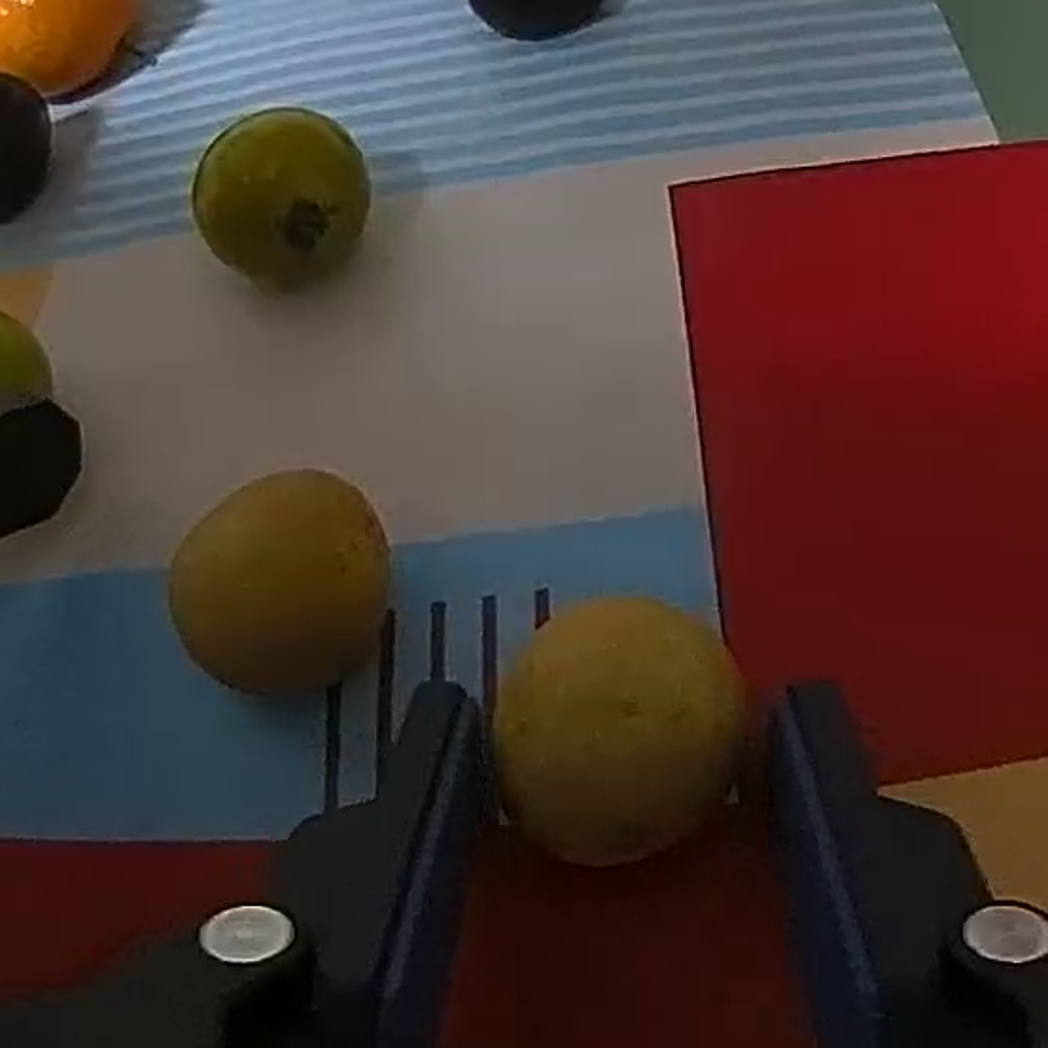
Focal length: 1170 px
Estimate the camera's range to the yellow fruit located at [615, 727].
Estimated at 10.5 cm.
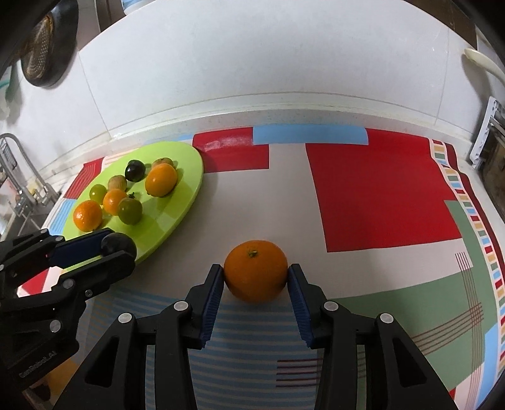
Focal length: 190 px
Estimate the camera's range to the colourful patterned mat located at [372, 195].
Estimated at 17.0 cm.
